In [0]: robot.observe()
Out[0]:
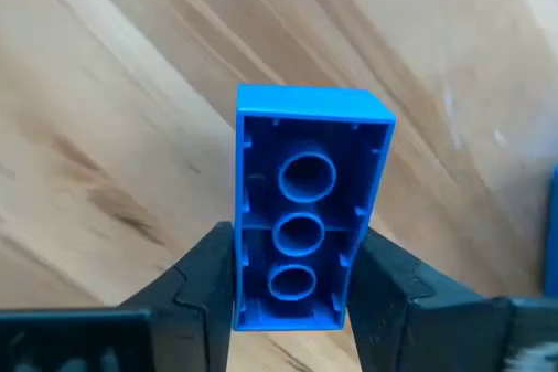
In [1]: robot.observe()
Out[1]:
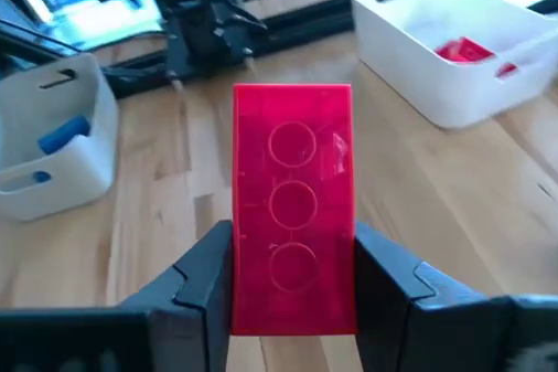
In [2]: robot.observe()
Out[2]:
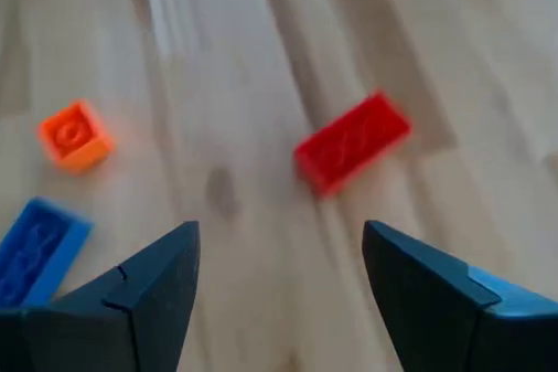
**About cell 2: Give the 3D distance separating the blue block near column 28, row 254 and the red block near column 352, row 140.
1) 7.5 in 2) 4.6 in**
1)

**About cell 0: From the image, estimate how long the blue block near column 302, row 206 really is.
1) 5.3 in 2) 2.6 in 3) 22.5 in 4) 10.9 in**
2)

